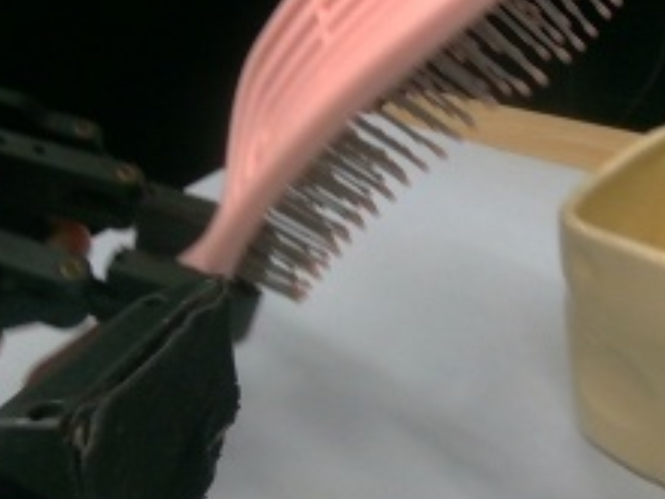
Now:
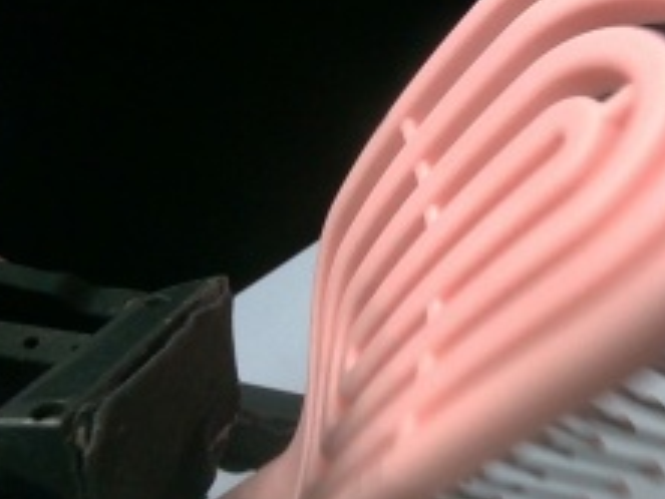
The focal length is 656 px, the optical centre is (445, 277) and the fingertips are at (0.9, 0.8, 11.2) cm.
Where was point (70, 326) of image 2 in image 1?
[29, 132]
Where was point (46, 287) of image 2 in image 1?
[10, 101]
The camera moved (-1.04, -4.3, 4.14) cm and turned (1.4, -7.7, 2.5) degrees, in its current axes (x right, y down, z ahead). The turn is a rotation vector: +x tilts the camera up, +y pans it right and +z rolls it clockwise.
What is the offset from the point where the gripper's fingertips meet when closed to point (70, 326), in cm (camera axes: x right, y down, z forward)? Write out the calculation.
Same point in image 1: (29, 132)
Lens distortion: small
Corrected for the turn = (29, 132) rotated by (-1.4, 7.7, -2.5) degrees = (140, 173)
Disparity in y = 173 − 326 = -153 px
Pixels from centre = 173 − 277 = -104 px
Depth = (focal length × move down − pixels from centre × move ahead) / disparity = (656 × (-4.3) − (-104) × 4.14) / (-153) = (-2820.8 − (-430.56)) / (-153) = -2390.24 / (-153) = 15.6 cm
Right of the camera = (x − centre x) × depth / focal length = (70 − 445) × 15.6 / 656 = -8.9 cm
Down from the camera = (y − centre y) × depth / focal length = (326 − 277) × 15.6 / 656 = 1.2 cm
From the fingertips = (right, down, depth) − fingertips = (-8.9, 1.2, 15.6) − (0.9, 0.8, 11.2) = (-9.8, 0.4, 4.4) cm
Would the fingertips close on that exact spot? no
